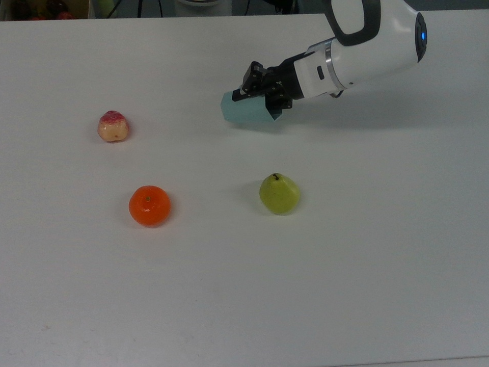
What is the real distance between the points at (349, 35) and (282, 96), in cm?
18.4
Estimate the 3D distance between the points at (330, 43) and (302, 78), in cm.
8.0
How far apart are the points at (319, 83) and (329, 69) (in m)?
0.032
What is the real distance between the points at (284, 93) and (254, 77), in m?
0.067
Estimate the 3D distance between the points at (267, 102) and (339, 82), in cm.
17.8
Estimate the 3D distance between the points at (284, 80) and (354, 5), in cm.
17.4
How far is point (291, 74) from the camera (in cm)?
77.5
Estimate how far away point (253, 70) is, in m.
0.798
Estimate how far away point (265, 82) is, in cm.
81.8
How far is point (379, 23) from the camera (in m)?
0.666
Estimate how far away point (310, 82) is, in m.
0.709
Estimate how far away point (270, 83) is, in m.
0.819
